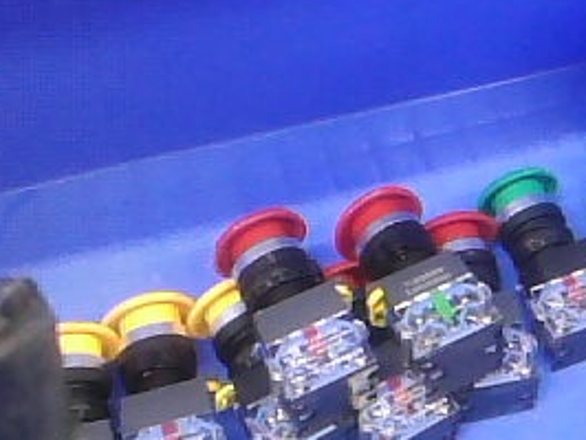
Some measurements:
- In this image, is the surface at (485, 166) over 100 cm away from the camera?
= no
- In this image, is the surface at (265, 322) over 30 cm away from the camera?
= yes
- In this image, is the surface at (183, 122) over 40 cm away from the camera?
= yes
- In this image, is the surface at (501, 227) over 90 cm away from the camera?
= no
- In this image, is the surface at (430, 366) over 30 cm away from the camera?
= yes
